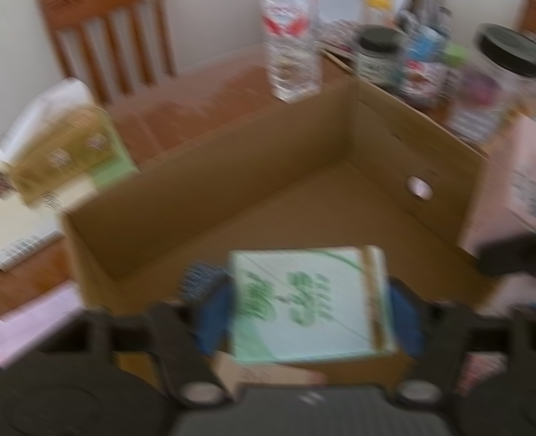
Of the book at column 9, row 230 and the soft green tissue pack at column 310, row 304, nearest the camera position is the soft green tissue pack.
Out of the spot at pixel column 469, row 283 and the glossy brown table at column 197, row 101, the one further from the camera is the glossy brown table at column 197, row 101.
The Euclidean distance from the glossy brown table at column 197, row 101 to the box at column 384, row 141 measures 11.5 inches.
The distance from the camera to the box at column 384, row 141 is 13.4 inches.
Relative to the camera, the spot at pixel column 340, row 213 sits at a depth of 14.1 inches.
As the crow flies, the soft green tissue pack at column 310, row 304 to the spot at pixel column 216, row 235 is 8.8 inches.
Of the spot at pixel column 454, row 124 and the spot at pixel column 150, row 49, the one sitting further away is the spot at pixel column 150, row 49.
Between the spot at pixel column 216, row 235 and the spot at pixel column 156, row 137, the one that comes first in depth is the spot at pixel column 216, row 235.
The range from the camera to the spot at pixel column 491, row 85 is 13.0 inches.
